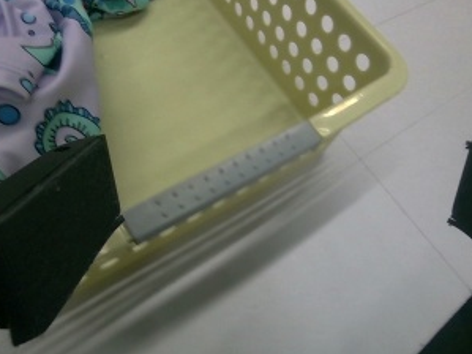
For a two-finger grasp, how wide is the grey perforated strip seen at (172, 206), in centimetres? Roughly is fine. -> 1 centimetre.
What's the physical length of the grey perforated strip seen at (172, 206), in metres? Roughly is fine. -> 0.08 metres.
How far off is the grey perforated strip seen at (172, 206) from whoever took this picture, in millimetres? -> 112 millimetres.
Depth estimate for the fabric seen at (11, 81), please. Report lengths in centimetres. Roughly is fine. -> 13 centimetres.
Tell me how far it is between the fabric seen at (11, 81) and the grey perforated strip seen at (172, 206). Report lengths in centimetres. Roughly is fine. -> 8 centimetres.
